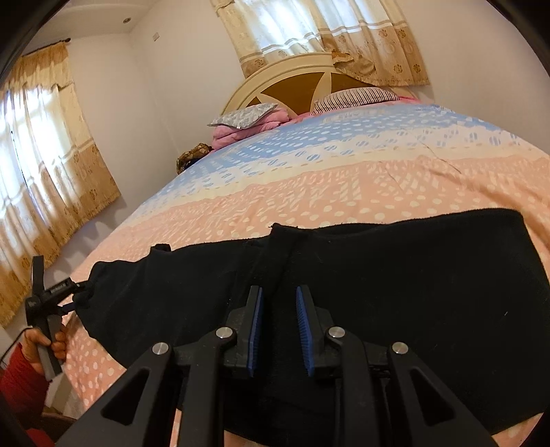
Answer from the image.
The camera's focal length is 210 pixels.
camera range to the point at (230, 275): 15.6 cm
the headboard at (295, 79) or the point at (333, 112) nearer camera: The point at (333, 112)
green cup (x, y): Not in frame
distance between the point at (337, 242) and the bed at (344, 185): 13.7 cm
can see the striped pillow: Yes
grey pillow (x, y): (247, 120)
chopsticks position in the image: No chopsticks visible
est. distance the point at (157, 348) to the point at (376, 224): 15.0 cm
